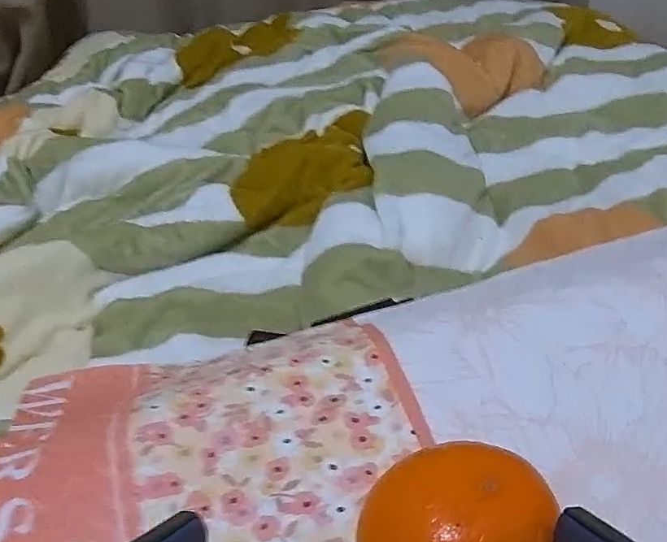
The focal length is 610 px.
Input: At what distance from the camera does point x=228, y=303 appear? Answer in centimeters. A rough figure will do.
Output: It's roughly 54 centimeters from the lens.
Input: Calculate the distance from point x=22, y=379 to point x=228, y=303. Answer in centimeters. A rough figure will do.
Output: They're about 21 centimeters apart.
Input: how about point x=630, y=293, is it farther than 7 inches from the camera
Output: yes
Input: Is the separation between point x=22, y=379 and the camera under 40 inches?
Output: yes
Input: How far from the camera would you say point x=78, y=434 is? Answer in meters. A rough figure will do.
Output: Estimated at 0.22 meters.
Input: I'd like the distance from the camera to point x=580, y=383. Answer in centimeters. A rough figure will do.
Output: 22 centimeters from the camera.
